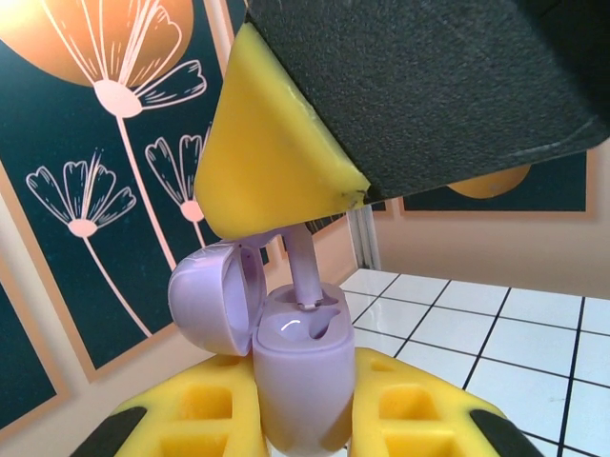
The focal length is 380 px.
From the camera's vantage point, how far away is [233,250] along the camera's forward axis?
0.080 meters

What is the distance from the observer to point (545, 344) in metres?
0.490

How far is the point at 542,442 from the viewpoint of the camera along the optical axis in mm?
365

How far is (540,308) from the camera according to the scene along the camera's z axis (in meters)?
0.559

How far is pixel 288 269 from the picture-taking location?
69.5 centimetres

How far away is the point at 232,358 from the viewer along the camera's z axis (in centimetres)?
8.0

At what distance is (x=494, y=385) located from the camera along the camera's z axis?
1.454 ft

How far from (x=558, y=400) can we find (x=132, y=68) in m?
0.626

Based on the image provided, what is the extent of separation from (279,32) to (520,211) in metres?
0.705

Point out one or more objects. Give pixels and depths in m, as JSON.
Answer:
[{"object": "purple charging case", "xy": [300, 380], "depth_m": 0.067}, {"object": "purple earbud", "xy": [301, 267], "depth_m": 0.083}]

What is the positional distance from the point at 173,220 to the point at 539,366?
504mm

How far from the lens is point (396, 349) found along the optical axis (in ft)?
1.776

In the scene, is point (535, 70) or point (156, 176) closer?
point (535, 70)

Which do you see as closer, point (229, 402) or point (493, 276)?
point (229, 402)

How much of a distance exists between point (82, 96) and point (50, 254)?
18.1 cm

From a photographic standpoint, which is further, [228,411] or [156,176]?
[156,176]

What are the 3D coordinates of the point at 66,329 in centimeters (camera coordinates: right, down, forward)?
(-26.6, 11.2, 42.0)

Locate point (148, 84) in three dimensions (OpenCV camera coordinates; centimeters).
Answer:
(-19.9, -18.8, 48.1)
